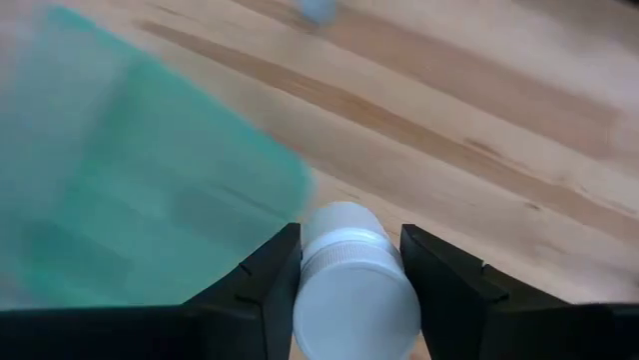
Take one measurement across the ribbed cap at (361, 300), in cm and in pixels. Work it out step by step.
Real size: about 3.1 cm
Edge pixels: (297, 300), (417, 300)
Size in pixels = 417 - 297 = 120 px
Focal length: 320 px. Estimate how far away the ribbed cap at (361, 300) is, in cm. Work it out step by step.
Distance = focal length * real size / size in pixels = 320 * 3.1 / 120 = 8.3 cm
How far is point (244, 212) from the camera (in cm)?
25.6
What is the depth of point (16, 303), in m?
0.289
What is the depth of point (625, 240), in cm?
22.8
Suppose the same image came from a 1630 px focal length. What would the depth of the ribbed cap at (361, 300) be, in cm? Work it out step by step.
Distance = focal length * real size / size in pixels = 1630 * 3.1 / 120 = 42.1 cm
